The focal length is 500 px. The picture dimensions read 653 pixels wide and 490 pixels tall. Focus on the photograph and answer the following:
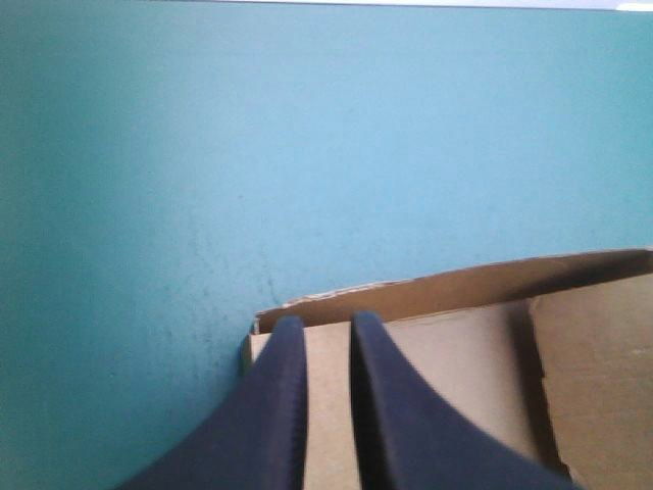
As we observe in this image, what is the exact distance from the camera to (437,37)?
1.619ft

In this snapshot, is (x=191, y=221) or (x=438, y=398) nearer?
(x=438, y=398)

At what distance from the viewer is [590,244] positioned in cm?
46.6

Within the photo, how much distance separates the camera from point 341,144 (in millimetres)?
436

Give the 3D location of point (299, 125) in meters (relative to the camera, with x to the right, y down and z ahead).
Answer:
(-0.020, -0.082, 0.434)

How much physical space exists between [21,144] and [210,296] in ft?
0.591

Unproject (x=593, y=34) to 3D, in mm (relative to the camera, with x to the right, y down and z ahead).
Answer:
(287, -197, 541)

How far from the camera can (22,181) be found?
0.371 m

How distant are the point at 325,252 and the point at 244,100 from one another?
147 millimetres

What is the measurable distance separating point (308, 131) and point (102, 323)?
0.220m

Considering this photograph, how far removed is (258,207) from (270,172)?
0.108 feet

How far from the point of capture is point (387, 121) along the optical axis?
0.454 m

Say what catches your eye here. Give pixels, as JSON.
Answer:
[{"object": "box", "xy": [449, 327]}]

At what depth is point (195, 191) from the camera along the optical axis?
397 mm

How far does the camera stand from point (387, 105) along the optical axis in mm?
459

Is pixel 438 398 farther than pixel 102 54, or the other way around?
pixel 102 54

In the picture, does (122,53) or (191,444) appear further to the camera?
(122,53)

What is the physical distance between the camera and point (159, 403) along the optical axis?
34.8 cm
